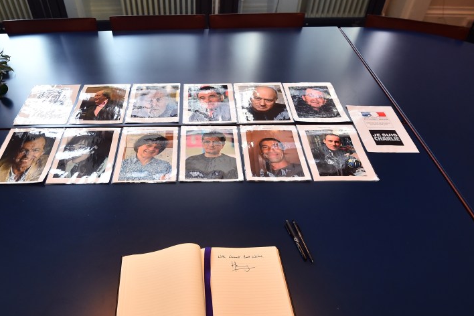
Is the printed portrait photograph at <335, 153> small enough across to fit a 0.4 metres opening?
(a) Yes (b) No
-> (a) Yes
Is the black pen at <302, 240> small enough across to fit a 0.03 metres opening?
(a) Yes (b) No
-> (a) Yes
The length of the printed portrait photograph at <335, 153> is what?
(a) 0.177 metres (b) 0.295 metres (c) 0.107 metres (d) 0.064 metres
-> (b) 0.295 metres
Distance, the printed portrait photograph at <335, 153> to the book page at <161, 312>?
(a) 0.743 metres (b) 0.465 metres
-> (a) 0.743 metres
